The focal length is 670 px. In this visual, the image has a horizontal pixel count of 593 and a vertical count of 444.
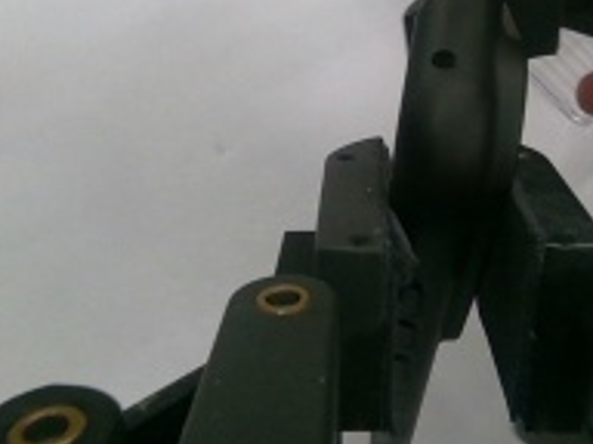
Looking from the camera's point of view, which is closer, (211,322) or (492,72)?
(492,72)

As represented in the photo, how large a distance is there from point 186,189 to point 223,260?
0.03 m

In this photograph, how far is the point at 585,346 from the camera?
7.6 centimetres

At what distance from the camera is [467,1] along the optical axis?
3.41 inches

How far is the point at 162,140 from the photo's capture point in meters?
0.27

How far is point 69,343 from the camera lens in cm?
23.2

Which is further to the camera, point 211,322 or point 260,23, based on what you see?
point 260,23

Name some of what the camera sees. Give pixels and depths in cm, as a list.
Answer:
- thin black shell [458, 109]: 8.2 cm

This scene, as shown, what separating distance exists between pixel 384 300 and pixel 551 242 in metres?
0.02

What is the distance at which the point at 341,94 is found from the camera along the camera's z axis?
30.3 centimetres

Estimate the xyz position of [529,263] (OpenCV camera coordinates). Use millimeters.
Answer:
(27, 5, 76)

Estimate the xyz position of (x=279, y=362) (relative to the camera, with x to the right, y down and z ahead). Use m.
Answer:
(-0.001, 0.013, 0.064)

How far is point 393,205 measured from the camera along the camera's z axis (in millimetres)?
86

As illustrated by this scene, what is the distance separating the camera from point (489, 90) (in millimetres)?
83

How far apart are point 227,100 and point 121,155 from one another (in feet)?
0.17

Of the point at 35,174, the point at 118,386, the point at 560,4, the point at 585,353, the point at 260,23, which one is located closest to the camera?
the point at 585,353

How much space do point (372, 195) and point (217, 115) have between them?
20.7cm

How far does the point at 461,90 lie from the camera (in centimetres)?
8.3
